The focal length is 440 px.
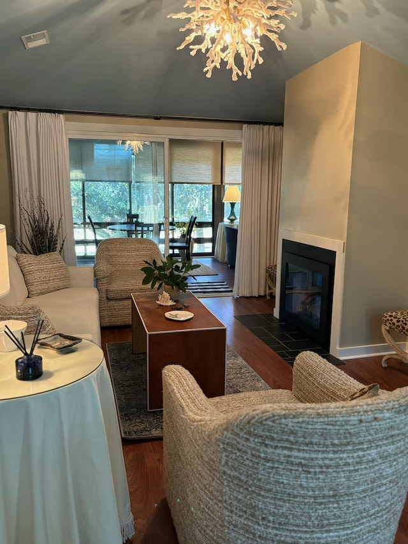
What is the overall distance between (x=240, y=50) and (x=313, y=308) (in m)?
2.39

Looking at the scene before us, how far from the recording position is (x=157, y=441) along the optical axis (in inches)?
101

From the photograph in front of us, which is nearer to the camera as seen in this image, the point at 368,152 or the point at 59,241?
the point at 368,152

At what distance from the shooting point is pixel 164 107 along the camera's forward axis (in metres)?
5.45

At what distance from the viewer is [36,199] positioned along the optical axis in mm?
5293

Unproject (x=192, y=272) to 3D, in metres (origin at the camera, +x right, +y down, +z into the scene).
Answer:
(-0.20, 0.00, 7.62)

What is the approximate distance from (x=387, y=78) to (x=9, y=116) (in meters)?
4.00

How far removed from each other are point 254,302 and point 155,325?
120 inches

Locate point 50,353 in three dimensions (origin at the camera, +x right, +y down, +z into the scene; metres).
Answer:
(-0.67, 0.35, 1.91)

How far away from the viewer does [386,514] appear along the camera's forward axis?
1.30m

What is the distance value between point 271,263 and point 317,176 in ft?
7.51

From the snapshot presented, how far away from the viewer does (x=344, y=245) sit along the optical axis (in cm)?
366

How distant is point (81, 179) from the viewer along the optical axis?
5.65 metres

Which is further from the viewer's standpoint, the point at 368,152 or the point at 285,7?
the point at 368,152

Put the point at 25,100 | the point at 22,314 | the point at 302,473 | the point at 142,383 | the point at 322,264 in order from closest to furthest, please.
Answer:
the point at 302,473 → the point at 22,314 → the point at 142,383 → the point at 322,264 → the point at 25,100

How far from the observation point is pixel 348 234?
3650mm

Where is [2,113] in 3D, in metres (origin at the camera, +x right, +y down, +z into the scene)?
(-2.35, -1.84, 5.14)

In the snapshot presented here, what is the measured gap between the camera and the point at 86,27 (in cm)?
380

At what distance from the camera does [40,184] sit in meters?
5.26

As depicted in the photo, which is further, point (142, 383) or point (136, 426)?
point (142, 383)

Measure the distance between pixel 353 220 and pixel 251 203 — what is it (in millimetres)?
2461

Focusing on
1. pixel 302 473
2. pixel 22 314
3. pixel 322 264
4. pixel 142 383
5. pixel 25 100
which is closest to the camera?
pixel 302 473

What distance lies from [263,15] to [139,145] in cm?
312
